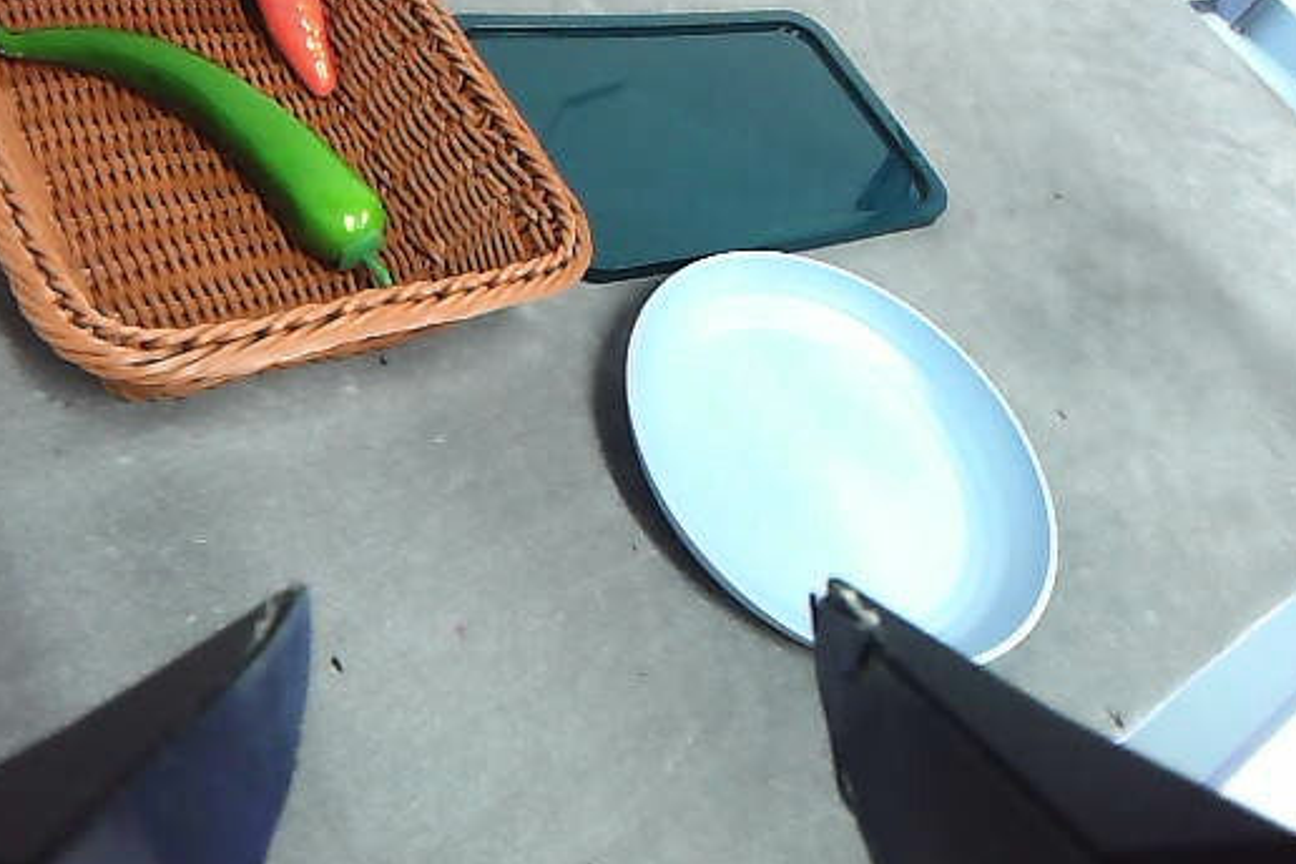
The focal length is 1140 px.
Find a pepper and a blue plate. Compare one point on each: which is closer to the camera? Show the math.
Pepper: at (224, 121), depth ≈ 41.8 cm
Blue plate: at (842, 445), depth ≈ 49.6 cm
Comparison: 41.8 < 49.6
Closer to the camera: pepper
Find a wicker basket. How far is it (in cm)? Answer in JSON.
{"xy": [48, 267], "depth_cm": 32.0}
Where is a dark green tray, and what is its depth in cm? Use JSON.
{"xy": [686, 126], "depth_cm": 58.6}
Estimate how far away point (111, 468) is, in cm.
36.3
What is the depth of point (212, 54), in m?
0.470
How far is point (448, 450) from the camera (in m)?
0.416
